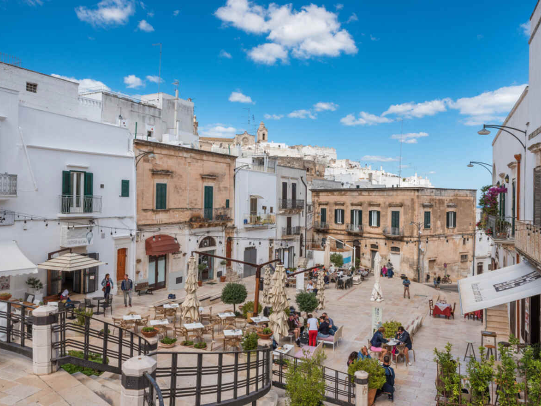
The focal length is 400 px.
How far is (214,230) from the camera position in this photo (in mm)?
26079

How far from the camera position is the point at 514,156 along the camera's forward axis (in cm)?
1372

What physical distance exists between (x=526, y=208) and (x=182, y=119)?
2580cm

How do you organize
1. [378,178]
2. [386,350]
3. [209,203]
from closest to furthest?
[386,350] < [209,203] < [378,178]

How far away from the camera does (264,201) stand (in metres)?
30.8

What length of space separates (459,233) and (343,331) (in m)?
25.6

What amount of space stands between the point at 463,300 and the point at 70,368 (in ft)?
30.2

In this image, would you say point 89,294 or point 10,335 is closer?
point 10,335

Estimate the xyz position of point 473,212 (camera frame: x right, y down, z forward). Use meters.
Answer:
(19.23, 0.93, 37.66)

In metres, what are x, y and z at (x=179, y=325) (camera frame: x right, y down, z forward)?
(-3.16, 4.28, 14.19)

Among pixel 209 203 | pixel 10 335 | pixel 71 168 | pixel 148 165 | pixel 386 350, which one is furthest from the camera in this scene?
pixel 209 203

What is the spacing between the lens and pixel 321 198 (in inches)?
1590

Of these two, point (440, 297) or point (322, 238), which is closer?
point (440, 297)

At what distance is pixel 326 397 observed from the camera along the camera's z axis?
984 cm

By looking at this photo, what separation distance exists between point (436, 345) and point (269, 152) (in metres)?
51.6

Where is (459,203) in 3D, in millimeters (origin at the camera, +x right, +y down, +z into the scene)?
(17413, 18, 36717)

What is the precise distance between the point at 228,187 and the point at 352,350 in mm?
15941

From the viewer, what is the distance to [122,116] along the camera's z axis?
89.1 feet

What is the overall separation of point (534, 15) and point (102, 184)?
17.5 meters

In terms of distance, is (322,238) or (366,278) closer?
(366,278)

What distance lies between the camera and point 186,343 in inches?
500

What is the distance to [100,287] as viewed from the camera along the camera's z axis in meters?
18.6

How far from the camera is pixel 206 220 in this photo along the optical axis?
25137 millimetres
